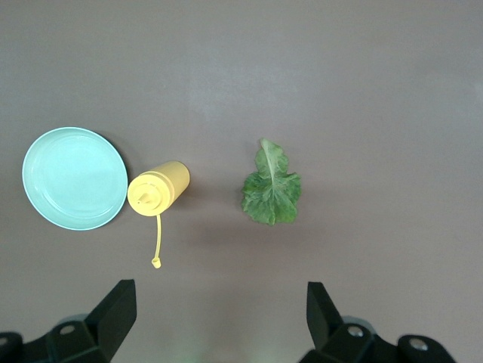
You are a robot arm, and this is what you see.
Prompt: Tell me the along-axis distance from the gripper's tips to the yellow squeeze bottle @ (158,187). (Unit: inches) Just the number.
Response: 9.9

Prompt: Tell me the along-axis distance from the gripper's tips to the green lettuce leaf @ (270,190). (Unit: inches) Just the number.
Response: 15.8

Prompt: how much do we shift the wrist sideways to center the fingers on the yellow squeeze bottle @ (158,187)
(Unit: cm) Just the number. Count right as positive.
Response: -10.6

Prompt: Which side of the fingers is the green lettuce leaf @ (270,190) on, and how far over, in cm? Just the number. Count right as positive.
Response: 6.7

